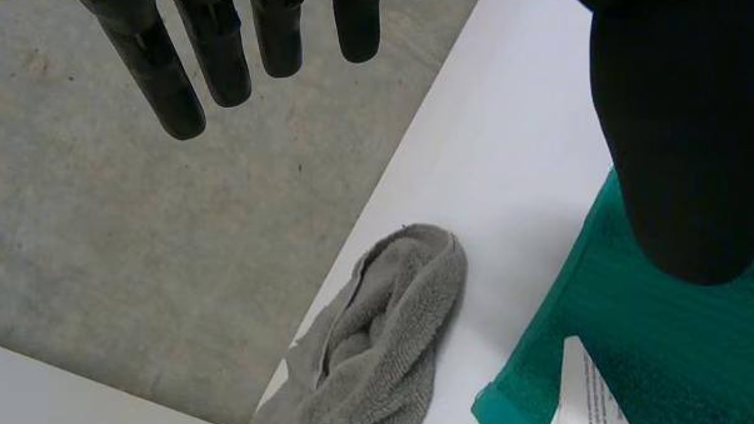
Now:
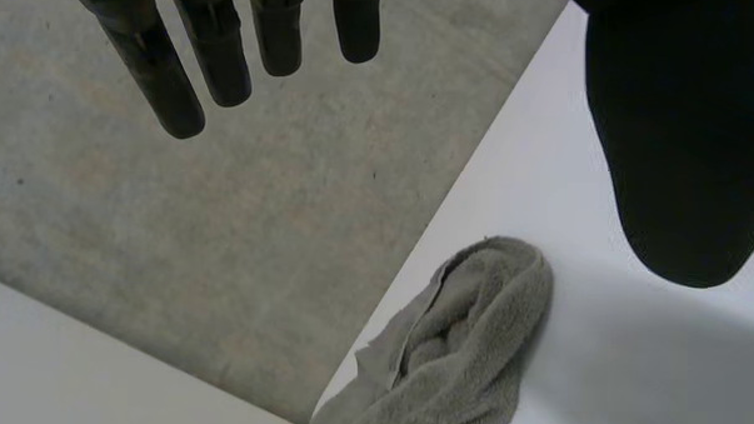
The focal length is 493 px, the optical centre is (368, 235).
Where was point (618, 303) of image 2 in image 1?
[523, 286]
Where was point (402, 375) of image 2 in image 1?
[325, 375]
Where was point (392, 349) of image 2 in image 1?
[315, 348]
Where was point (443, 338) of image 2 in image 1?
[365, 333]
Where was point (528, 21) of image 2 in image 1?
[448, 4]
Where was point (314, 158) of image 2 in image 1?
[235, 152]
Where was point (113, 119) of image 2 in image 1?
[8, 119]
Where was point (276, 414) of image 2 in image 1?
[215, 421]
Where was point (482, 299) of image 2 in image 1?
[397, 290]
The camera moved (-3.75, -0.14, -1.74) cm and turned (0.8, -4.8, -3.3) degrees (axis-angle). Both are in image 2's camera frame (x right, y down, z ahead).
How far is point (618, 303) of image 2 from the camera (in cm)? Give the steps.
Same point in image 1: (523, 286)
Lens distortion: small
Without the rotation = (523, 286) rotated by (-0.8, 4.8, 3.3) degrees = (566, 305)
Shift in x = 566 - 618 = -52 px
Pixels from centre = 566 - 368 = 198 px
Depth = (focal length * move right - pixels from centre * move ahead) / shift = (493 * (-3.75) - 198 * (-1.74)) / (-52) = (-1848.75 - (-344.52)) / (-52) = -1504.23 / (-52) = 28.9 cm
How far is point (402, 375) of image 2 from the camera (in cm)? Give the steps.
Same point in image 1: (325, 375)
Lens distortion: small
Without the rotation = (325, 375) rotated by (-0.8, 4.8, 3.3) degrees = (358, 380)
Shift in x = 358 - 402 = -44 px
Pixels from centre = 358 - 368 = -10 px
Depth = (focal length * move right - pixels from centre * move ahead) / shift = (493 * (-3.75) - (-10) * (-1.74)) / (-44) = (-1848.75 - 17.4) / (-44) = -1866.15 / (-44) = 42.4 cm
